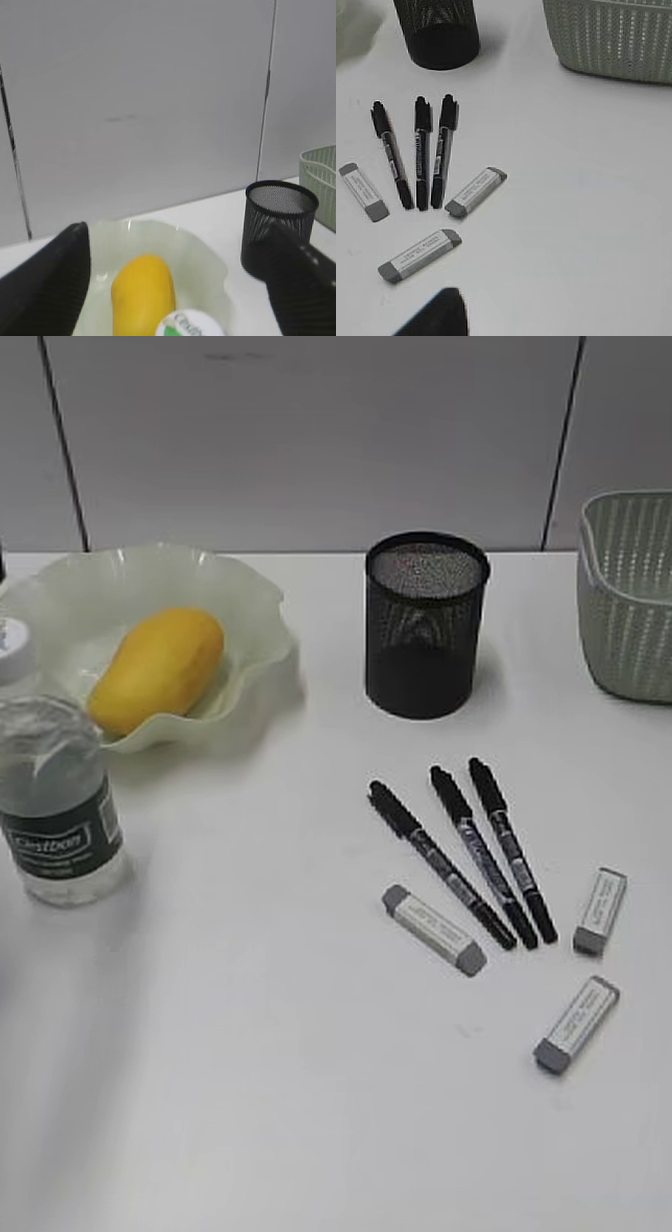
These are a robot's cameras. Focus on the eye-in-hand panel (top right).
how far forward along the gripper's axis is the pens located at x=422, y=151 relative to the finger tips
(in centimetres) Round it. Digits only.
33
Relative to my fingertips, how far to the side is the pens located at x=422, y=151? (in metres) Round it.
left: 0.13
